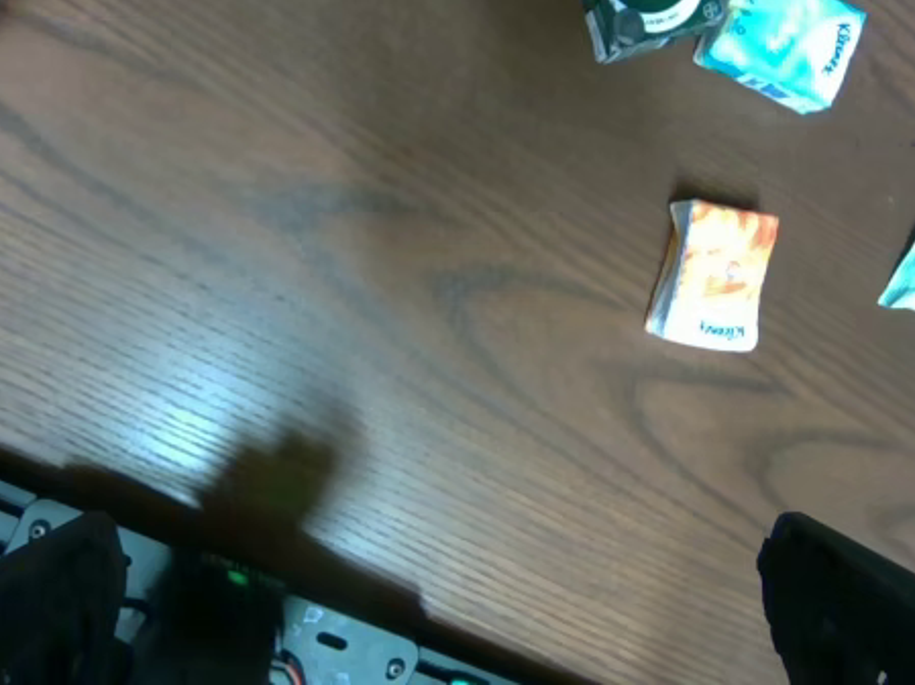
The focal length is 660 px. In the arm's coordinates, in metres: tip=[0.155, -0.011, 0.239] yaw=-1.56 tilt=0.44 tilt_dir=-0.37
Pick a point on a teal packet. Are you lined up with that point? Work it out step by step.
Teal packet: pixel (783, 45)
Spot straight below the gripper: (351, 359)
Error right in the picture: about 0.218 m
Error up in the picture: about 0.165 m
Picture right, in the arm's axes = (cos(yaw), sin(yaw)) = (cos(-1.56), sin(-1.56)) = (0.011, -1.000)
Picture up, in the arm's axes = (-sin(yaw), cos(yaw)) = (1.000, 0.011)
Move = error right * picture right + error up * picture up = 0.218 * (0.011, -1.000) + 0.165 * (1.000, 0.011) = (0.167, -0.216) m
New position = tip + move = (0.155, -0.011) + (0.167, -0.216) = (0.322, -0.227) m
Distance to move = sqrt(0.167^2 + (-0.216)^2) = 0.273 m
Lined up (within 0.02 m)? 0.273 >= 0.02, so no
